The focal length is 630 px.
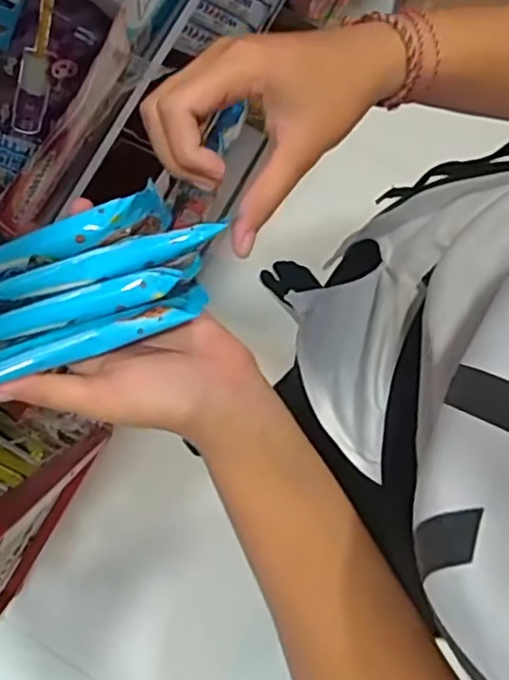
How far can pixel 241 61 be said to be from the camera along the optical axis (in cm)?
26.8

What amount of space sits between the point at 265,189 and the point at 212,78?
60 mm

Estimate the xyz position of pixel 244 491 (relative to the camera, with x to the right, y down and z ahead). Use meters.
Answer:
(-0.007, 0.069, 0.316)

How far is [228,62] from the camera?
266 mm

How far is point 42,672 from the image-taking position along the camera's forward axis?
1.262 meters

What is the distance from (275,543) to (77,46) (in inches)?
11.57

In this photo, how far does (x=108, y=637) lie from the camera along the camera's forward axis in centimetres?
130.6

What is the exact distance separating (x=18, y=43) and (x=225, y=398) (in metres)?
0.238

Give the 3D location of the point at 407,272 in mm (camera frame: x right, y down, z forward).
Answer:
(88, -43, 392)

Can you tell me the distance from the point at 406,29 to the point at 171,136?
0.131 meters

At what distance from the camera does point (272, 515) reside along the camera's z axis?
316 millimetres

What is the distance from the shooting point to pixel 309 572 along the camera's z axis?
0.311 meters

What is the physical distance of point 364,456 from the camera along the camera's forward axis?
1.286 feet

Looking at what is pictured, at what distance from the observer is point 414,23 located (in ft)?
1.007

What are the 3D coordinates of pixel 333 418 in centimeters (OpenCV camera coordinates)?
(4.4, 4.4, 40.4)

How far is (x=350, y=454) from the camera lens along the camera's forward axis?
39.4cm

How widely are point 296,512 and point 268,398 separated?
0.053 meters
